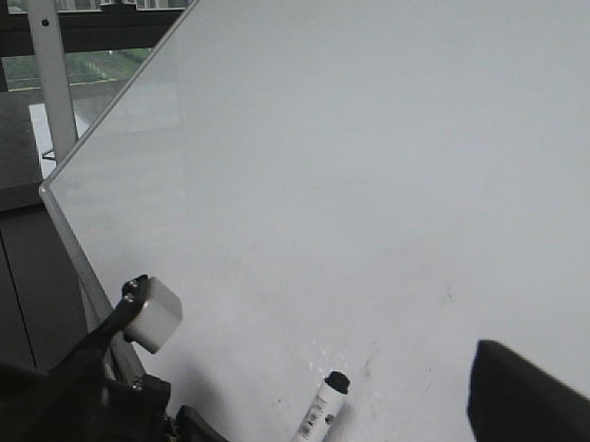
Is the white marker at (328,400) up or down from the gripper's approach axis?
Go down.
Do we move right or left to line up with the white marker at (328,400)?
Looks like right.
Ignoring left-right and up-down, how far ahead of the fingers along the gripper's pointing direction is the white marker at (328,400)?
Still 0.168m.
